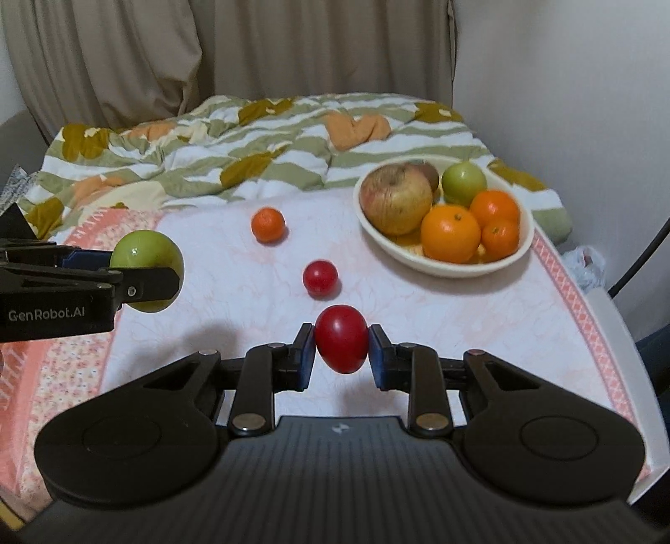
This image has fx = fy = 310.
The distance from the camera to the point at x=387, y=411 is 0.203 meters.
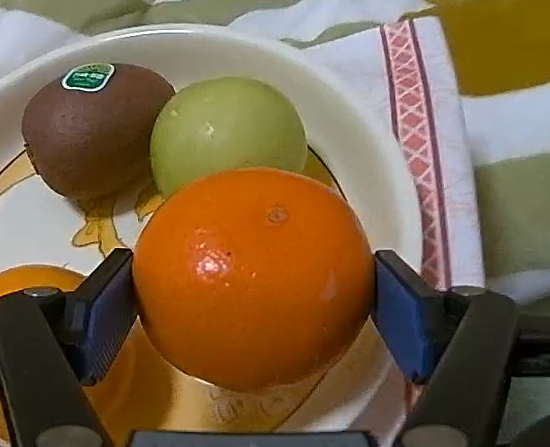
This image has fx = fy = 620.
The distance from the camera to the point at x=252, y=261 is 0.120 meters.
